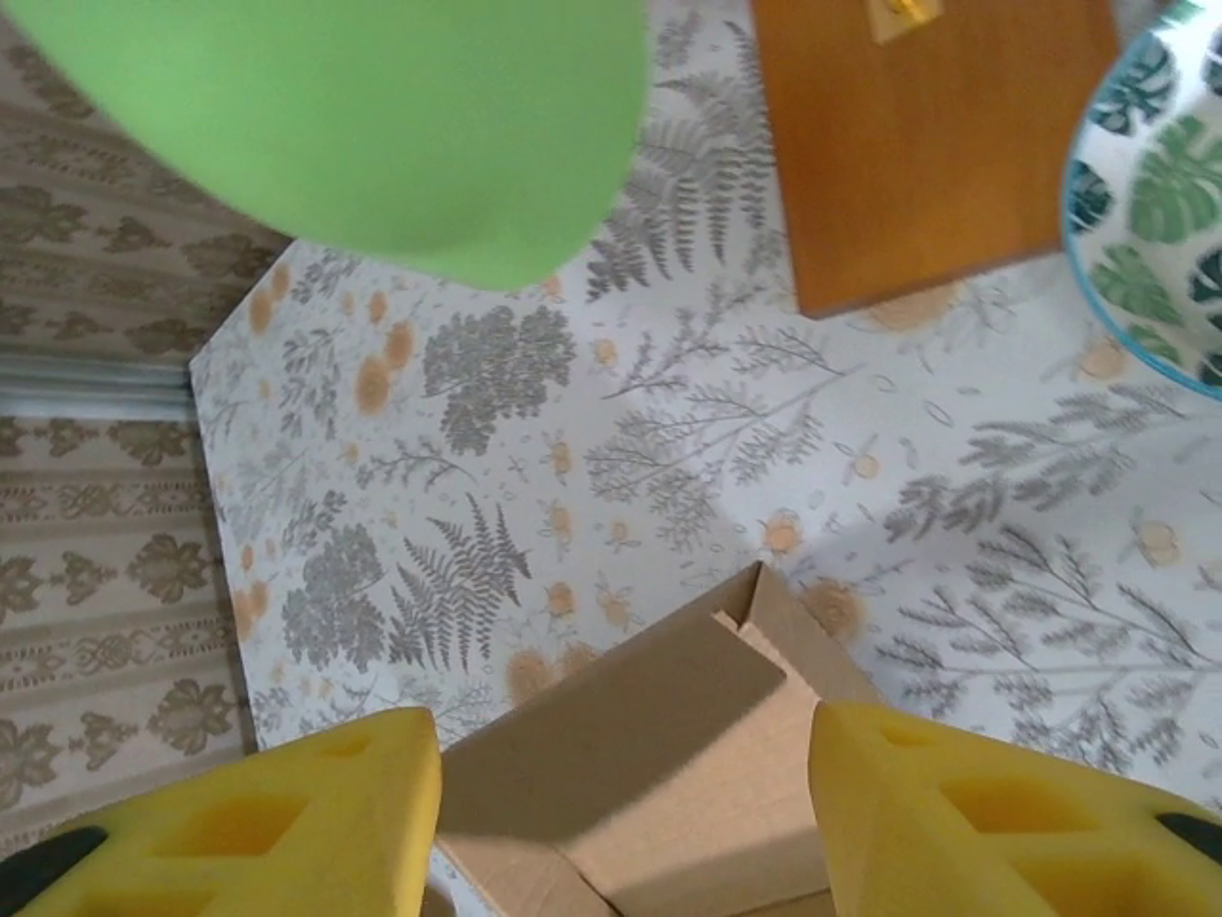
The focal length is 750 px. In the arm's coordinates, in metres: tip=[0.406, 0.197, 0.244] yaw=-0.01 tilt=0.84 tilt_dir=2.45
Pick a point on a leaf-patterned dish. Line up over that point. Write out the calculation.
Leaf-patterned dish: at (1156, 209)
Where the gripper would land: (1035, 576)
Gap right in the picture ≈ 0.043 m
Gap up in the picture ≈ 0.114 m
Picture right, in the arm's axes = (cos(yaw), sin(yaw)) = (cos(-0.01), sin(-0.01)) = (1.000, -0.010)
Picture up, in the arm's axes = (-sin(yaw), cos(yaw)) = (0.010, 1.000)
Move = gap right * picture right + gap up * picture up = 0.043 * (1.000, -0.010) + 0.114 * (0.010, 1.000) = (0.044, 0.114) m
Goal = tip + move = (0.406, 0.197) + (0.044, 0.114) = (0.450, 0.311) m
Distance to move = sqrt(0.044^2 + 0.114^2) = 0.122 m
Lined up before the move (within 0.02 m)? 0.122 >= 0.02, so no
